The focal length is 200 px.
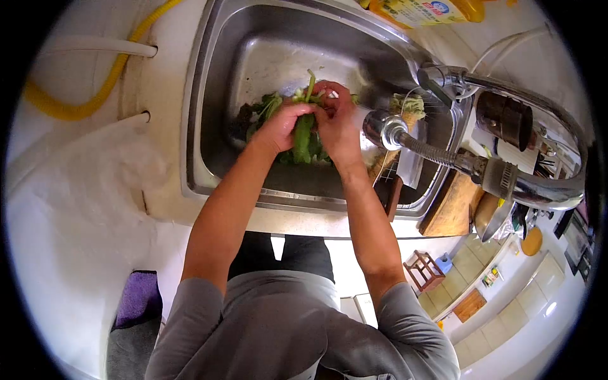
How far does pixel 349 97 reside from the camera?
30.5 cm

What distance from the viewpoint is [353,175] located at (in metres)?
0.308

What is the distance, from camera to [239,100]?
18.51 inches

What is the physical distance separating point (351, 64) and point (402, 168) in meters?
0.330

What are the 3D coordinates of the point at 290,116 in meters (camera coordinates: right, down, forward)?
(-0.022, -0.128, 0.323)

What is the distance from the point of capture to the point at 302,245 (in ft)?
2.193

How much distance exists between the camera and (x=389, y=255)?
12.79 inches

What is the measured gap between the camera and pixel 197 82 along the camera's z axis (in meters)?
0.266

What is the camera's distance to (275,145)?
349 millimetres

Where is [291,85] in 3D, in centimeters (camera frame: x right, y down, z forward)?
(-3.3, -29.3, 48.9)

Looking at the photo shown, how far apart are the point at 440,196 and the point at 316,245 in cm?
45.0

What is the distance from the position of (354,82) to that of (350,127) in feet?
1.025

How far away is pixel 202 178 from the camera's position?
1.177 feet

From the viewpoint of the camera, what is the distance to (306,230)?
1.545ft

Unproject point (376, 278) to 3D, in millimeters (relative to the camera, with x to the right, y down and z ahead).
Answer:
(143, 173, 331)
